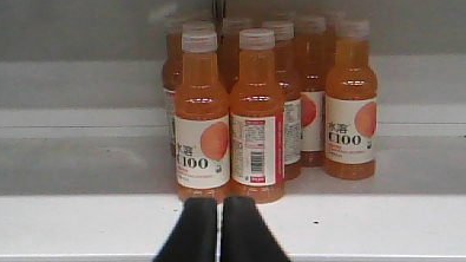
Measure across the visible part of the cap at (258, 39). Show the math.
True size ≈ 3.8 cm
Endpoints: (240, 39), (274, 39)
Size in pixels = 274 - 240 = 34 px
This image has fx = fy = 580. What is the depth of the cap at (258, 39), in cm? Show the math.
Distance from the camera = focal length × true size / size in pixels = 580 × 3.8 / 34 = 64.8 cm
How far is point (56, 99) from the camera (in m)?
0.889
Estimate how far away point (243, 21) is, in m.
0.721
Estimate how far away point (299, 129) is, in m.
0.724
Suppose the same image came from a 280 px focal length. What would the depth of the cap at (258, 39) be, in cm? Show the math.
Distance from the camera = focal length × true size / size in pixels = 280 × 3.8 / 34 = 31.3 cm
